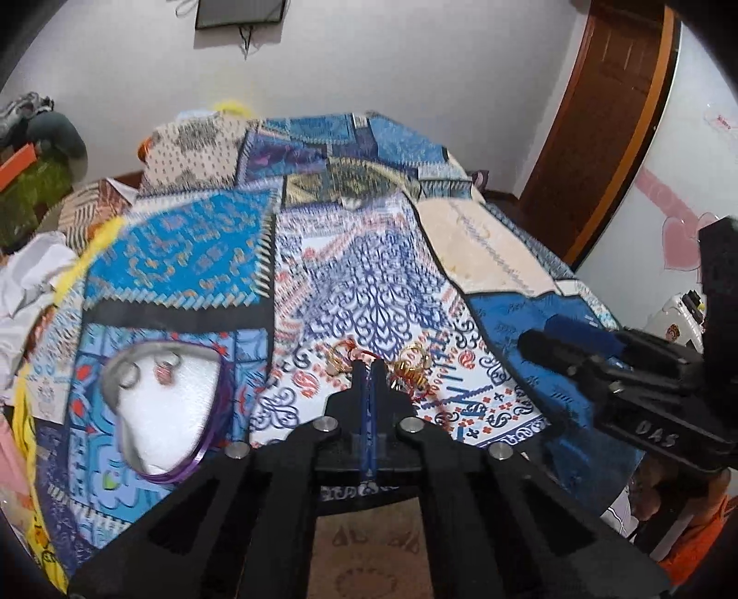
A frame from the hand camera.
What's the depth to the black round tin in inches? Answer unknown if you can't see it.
unknown
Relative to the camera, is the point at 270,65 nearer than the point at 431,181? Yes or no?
no
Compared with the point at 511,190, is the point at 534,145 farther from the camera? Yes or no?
no
